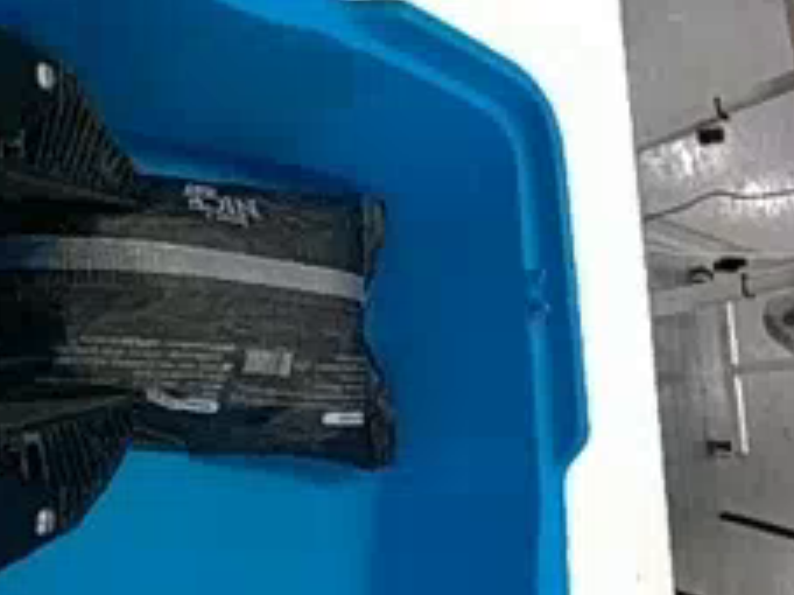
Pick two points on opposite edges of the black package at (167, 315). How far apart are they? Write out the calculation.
True size ≈ 7.3 cm
Edge pixels: (155, 447), (180, 183)
Size in the image = √((180 − 155)² + (447 − 183)²) = 265 px
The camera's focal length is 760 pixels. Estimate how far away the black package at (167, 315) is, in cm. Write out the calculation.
Depth = focal length × true size / size in the image = 760 × 7.3 / 265 = 20.9 cm
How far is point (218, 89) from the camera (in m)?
0.213
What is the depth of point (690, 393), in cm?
203.8
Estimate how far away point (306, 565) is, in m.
0.245
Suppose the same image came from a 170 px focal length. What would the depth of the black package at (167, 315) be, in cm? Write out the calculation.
Depth = focal length × true size / size in the image = 170 × 7.3 / 265 = 4.7 cm
